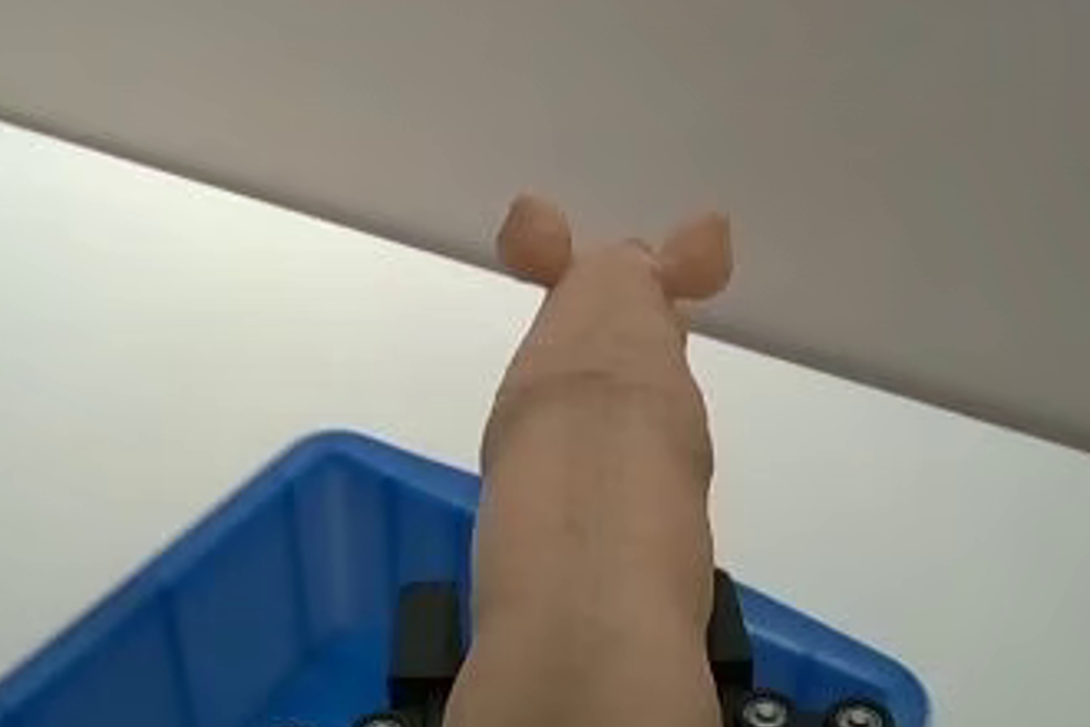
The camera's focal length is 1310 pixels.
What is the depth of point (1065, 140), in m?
0.439
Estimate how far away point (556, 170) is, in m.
0.539
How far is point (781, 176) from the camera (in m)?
0.495
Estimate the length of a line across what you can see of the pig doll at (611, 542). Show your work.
Physical size ≈ 2.9 cm
Endpoints: (477, 540), (712, 545)
Apparent size = √((712 - 477)² + (545 - 540)²) = 235 px
